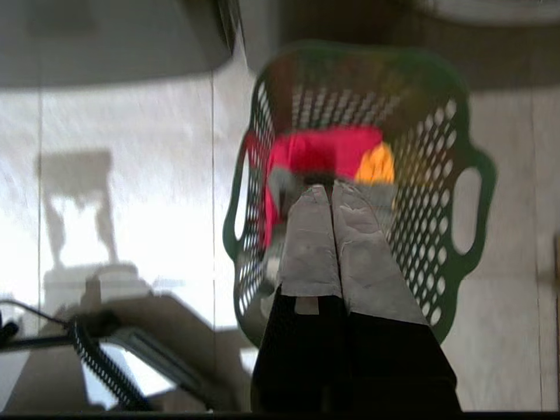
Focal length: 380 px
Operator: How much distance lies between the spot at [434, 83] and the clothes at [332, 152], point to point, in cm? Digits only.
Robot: 21.1
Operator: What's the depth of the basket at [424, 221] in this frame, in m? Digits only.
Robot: 0.539
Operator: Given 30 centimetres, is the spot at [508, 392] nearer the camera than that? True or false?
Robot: false
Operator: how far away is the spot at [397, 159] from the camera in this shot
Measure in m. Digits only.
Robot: 0.653
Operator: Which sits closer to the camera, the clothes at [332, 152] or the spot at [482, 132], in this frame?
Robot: clothes at [332, 152]
